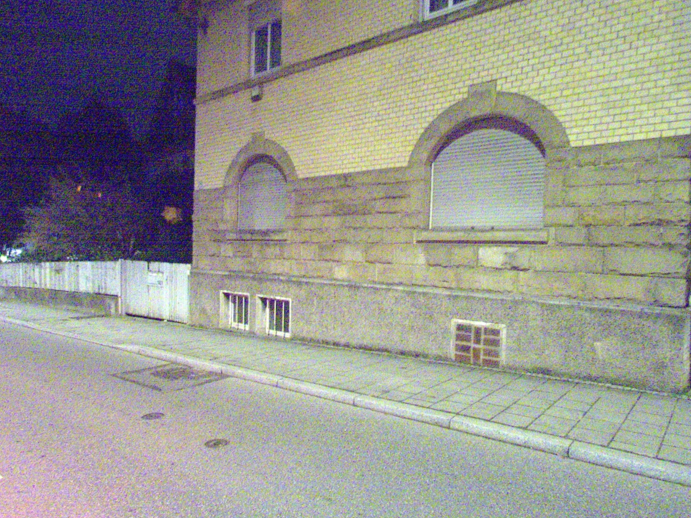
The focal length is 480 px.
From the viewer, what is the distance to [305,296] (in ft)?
27.8

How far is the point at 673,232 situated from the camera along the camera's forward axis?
5099mm

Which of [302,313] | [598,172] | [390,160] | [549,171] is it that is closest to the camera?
[598,172]

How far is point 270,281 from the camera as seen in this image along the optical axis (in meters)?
9.02

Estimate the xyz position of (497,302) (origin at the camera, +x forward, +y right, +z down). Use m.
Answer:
(6.27, 1.97, 0.55)

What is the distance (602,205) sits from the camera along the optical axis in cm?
554

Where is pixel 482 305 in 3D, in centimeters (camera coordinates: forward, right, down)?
(641, 182, 60)

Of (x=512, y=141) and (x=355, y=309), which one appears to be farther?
(x=355, y=309)

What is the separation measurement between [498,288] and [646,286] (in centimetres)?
163

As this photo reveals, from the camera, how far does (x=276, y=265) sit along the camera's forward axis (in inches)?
355

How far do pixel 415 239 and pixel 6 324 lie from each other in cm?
1176

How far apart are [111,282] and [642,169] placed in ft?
42.0

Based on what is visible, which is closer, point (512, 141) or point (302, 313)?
point (512, 141)

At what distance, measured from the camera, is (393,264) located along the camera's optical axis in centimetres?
738

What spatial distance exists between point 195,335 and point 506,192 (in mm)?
6550

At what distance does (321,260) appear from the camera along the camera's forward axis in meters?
8.29

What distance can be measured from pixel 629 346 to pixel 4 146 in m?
32.6

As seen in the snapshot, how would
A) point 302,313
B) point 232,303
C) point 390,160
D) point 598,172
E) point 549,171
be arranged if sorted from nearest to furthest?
1. point 598,172
2. point 549,171
3. point 390,160
4. point 302,313
5. point 232,303

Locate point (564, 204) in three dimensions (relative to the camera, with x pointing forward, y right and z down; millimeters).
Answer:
(5831, 2632, -638)

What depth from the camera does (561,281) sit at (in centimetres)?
583

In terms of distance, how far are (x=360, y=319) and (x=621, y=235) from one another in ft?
12.5

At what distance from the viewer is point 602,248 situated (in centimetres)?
553

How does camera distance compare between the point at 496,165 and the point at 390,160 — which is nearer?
the point at 496,165
